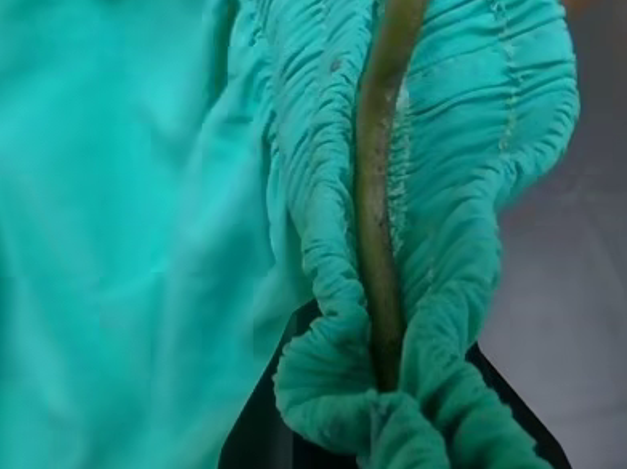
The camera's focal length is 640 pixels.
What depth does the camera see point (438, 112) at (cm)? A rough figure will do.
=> Looks like 9 centimeters.
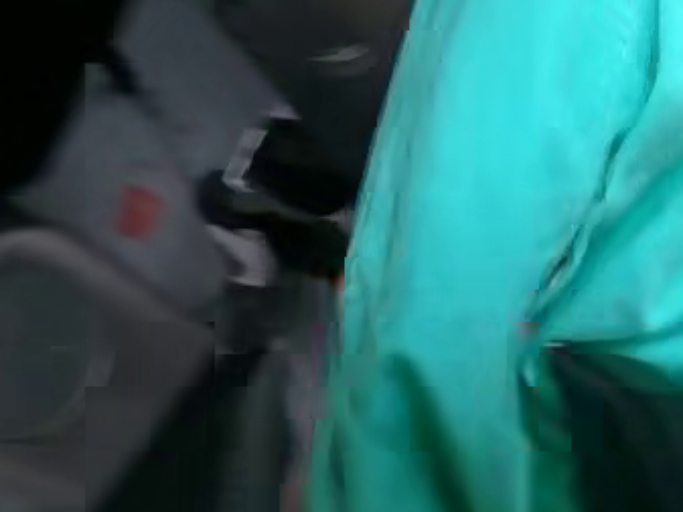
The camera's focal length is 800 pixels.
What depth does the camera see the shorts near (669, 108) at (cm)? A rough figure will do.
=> Looks like 10 centimeters.
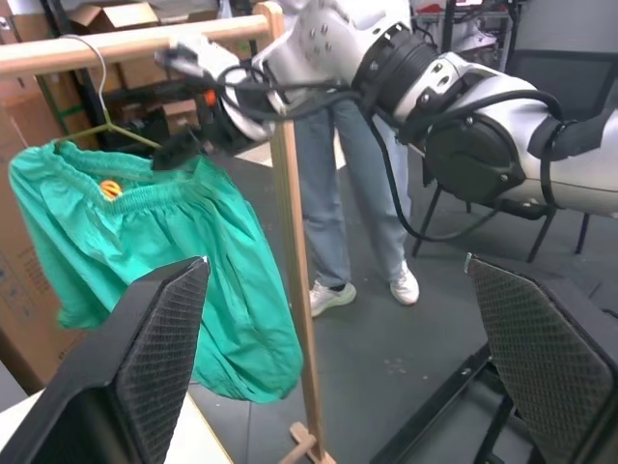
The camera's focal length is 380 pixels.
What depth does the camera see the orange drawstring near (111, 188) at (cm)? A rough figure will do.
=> Looks like 39 centimeters.
